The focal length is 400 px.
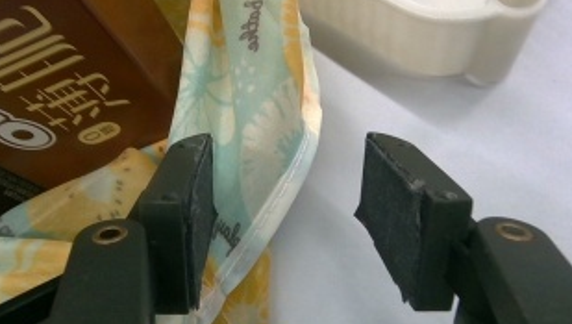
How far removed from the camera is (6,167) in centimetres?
11.4

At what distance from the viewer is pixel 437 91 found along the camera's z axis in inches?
6.37

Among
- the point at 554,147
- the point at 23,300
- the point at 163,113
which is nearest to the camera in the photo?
the point at 23,300

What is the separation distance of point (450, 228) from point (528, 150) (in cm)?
9.3

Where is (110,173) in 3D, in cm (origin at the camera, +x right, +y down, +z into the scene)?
(-5.5, 0.3, 12.4)

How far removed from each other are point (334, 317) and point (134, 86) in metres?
0.096

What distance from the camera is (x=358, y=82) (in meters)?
0.171

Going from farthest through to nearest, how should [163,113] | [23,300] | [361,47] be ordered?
[361,47] → [163,113] → [23,300]

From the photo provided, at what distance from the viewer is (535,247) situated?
0.066 metres

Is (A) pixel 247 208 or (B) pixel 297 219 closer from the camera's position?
(A) pixel 247 208

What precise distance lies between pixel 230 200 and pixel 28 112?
5.6 cm

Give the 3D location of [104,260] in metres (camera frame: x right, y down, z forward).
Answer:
(-0.028, 0.015, 0.062)

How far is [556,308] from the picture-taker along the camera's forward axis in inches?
2.12

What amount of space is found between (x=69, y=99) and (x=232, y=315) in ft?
0.264

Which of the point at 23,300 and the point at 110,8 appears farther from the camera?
the point at 110,8

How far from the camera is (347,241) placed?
5.69 inches

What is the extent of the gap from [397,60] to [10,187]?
149 millimetres

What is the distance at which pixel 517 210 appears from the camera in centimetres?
13.8

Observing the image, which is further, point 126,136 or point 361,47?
point 361,47

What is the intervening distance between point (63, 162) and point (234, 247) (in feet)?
0.208

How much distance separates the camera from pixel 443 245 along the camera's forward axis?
0.244 feet

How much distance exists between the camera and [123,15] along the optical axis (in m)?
0.097

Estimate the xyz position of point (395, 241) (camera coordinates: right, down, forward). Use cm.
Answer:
(2.3, 1.7, 8.6)
